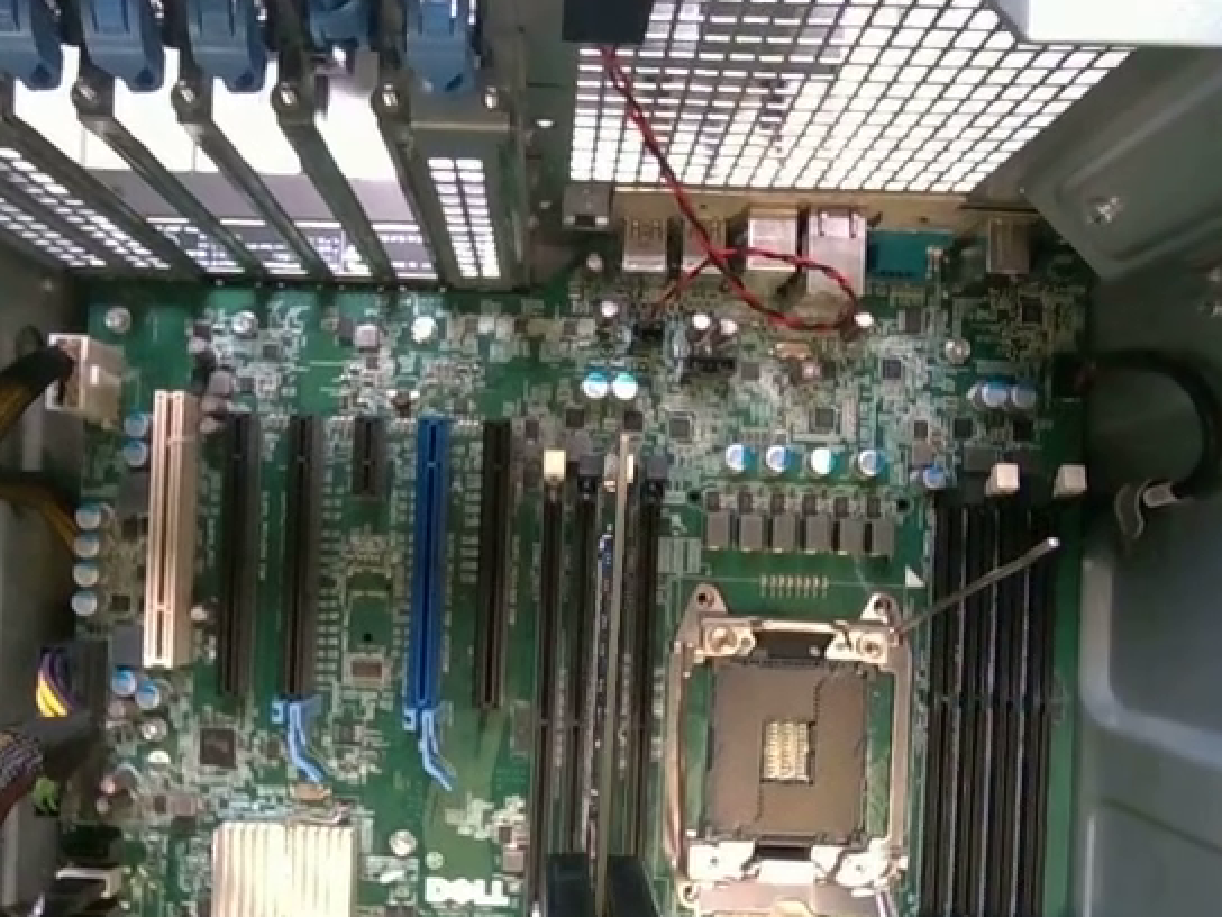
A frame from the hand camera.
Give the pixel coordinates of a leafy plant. I can't see the leafy plant here.
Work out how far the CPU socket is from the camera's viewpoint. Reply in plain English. 28.2 cm or so.
